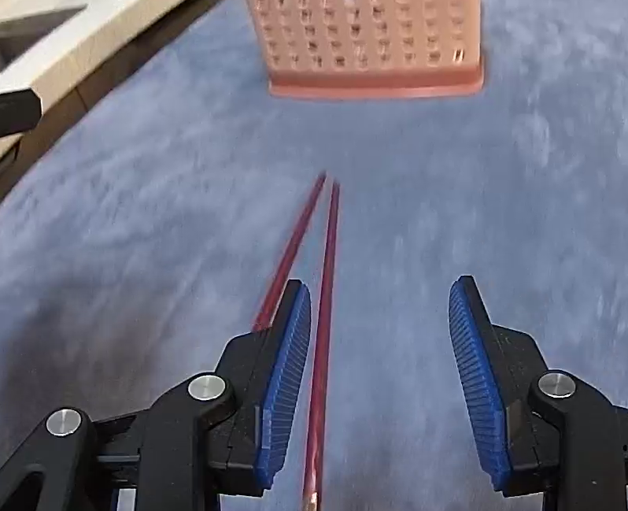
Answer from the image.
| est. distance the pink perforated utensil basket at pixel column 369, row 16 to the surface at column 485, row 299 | 21.5 centimeters |
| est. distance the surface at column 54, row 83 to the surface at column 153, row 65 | 11.9 centimeters |
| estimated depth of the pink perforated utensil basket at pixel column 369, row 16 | 31.9 centimeters |
